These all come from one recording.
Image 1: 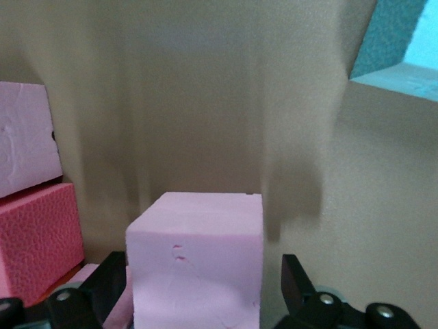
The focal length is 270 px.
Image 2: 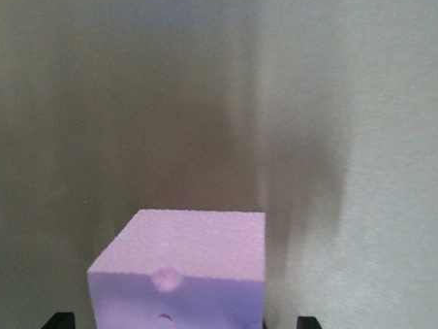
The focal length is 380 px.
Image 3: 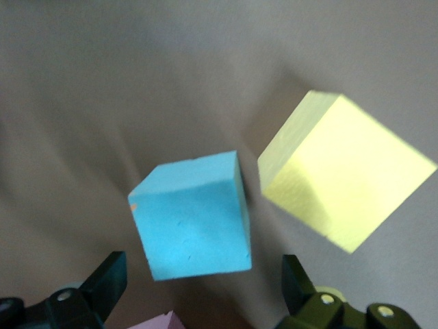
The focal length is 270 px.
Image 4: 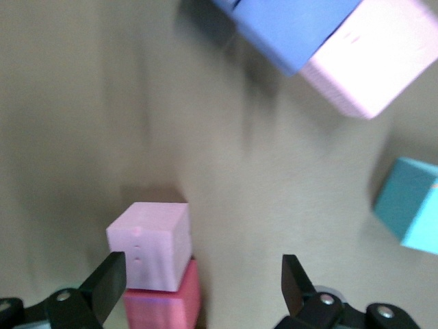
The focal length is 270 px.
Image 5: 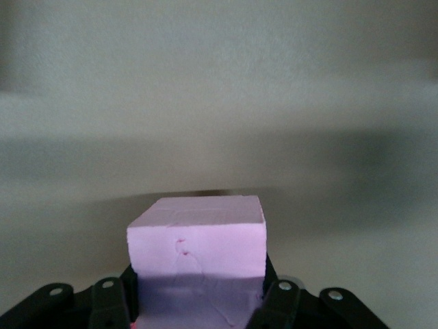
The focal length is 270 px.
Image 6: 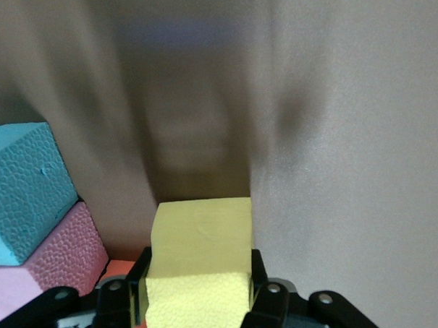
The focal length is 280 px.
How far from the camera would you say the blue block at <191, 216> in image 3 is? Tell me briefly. 14.9 cm, roughly.
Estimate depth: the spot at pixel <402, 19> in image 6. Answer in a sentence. The spot at pixel <402, 19> in image 6 sits about 12.1 cm away.
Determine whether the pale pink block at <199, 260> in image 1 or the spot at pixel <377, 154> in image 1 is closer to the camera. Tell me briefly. Looks like the pale pink block at <199, 260> in image 1.
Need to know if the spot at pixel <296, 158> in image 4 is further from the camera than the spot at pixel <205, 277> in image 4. no
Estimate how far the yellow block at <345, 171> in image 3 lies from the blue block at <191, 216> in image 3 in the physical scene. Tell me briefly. Close to 8.4 cm.
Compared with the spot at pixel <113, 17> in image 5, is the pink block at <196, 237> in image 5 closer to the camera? yes
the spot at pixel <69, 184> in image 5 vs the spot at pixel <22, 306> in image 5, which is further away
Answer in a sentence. My answer is the spot at pixel <69, 184> in image 5.
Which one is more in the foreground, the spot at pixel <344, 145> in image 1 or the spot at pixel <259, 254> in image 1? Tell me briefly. the spot at pixel <259, 254> in image 1
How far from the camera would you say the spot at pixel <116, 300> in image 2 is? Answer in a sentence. It's about 12.3 cm away.
